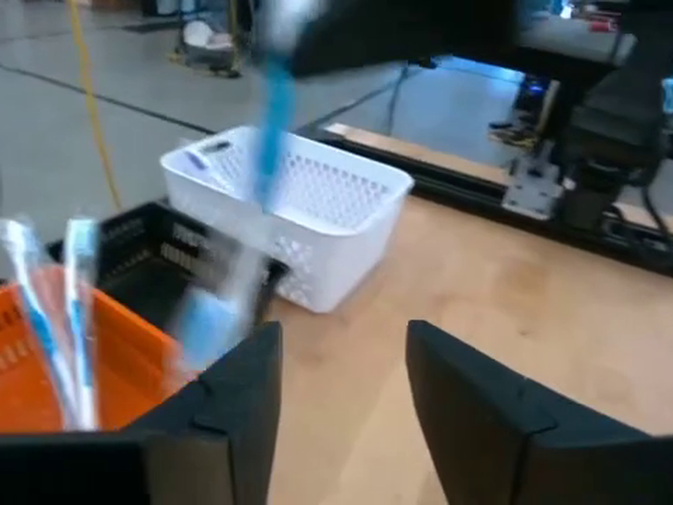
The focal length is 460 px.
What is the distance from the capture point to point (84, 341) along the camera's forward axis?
255mm

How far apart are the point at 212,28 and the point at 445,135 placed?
2.54 meters

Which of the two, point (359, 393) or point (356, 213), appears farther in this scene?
point (356, 213)

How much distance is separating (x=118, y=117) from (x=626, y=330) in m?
3.25

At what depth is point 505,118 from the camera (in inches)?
150.12

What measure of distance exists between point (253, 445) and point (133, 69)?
177.54 inches

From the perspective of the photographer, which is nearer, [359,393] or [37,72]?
[359,393]

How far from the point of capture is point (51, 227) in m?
1.83

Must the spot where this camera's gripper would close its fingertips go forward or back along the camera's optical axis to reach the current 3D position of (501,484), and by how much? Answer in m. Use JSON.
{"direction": "back", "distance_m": 0.043}

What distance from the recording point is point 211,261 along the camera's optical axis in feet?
1.22

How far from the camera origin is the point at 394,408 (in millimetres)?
312

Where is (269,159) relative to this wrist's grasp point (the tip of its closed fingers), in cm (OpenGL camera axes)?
(-2.2, 5.0, -3.4)

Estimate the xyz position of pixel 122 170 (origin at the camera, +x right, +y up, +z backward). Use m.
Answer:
(-1.151, 0.442, -2.354)

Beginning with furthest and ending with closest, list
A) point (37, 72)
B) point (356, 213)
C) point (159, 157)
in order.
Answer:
point (37, 72), point (159, 157), point (356, 213)

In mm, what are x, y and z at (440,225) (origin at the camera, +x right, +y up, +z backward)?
(119, 32, -537)

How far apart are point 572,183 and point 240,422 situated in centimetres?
55.6

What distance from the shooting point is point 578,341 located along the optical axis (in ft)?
1.31

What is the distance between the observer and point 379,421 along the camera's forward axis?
30.2 centimetres

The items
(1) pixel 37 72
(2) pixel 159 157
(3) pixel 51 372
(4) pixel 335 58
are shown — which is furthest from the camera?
(1) pixel 37 72

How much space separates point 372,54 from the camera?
0.472 ft

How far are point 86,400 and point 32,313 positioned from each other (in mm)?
69

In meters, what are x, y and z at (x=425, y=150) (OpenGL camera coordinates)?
(0.137, 0.158, -0.721)

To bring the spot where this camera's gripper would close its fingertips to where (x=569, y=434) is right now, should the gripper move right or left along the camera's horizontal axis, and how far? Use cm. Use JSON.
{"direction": "right", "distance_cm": 2.9}

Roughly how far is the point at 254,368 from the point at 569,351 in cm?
37.7

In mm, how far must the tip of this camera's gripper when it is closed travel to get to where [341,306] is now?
283

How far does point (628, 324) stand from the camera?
0.43 m
